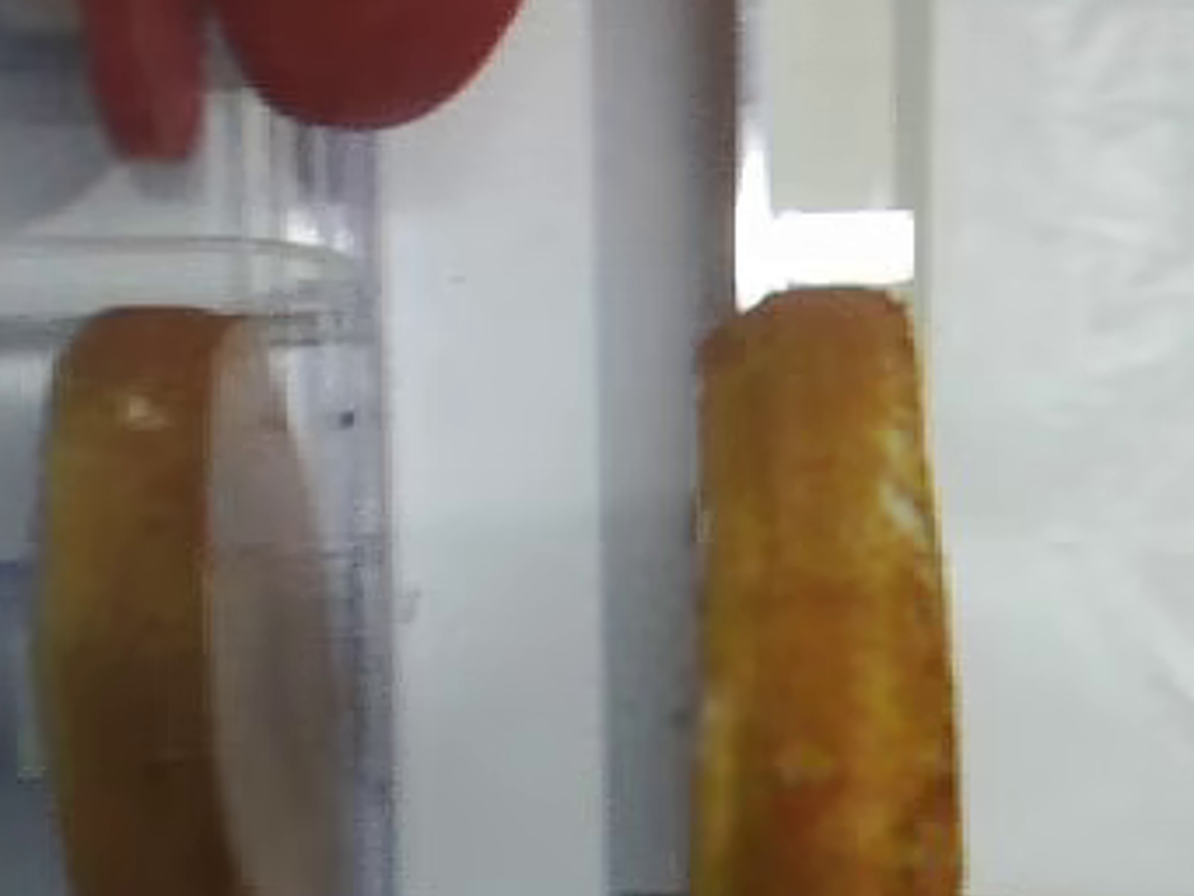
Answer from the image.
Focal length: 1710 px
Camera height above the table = 28.2 cm
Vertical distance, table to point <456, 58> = 5.5 cm
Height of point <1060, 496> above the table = 0.0 cm
